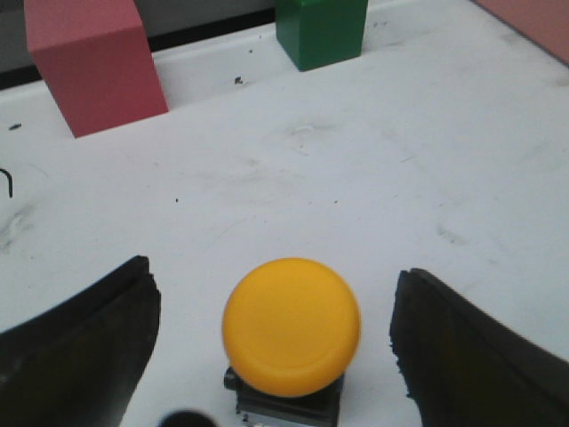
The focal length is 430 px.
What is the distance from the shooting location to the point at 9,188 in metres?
0.25

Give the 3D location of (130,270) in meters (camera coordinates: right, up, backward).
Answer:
(-0.036, -0.018, -0.103)

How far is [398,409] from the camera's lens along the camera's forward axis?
16.4 centimetres

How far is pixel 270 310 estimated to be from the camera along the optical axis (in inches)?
4.46

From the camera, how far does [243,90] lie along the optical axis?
0.981 feet

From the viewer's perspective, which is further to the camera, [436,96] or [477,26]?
[477,26]

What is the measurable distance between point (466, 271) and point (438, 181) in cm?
5.6

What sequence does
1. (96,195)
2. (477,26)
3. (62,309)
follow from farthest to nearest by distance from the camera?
(477,26)
(96,195)
(62,309)

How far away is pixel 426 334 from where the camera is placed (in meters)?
0.09

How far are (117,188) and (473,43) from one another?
27.0 centimetres

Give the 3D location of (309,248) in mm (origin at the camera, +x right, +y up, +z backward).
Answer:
(12, -27, -213)

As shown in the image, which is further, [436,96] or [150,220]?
[436,96]

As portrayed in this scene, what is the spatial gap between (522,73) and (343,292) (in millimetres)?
260

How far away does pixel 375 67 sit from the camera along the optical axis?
0.31 m

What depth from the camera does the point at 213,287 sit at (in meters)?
0.20

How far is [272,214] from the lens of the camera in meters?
0.23

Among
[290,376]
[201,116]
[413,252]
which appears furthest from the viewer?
[201,116]

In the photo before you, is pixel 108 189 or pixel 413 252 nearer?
pixel 413 252

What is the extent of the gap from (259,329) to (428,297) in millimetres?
43

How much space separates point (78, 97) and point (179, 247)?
0.369 ft

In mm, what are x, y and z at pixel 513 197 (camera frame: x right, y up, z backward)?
(120, -2, -230)

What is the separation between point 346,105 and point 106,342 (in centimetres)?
23.0

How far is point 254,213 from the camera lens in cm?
22.9
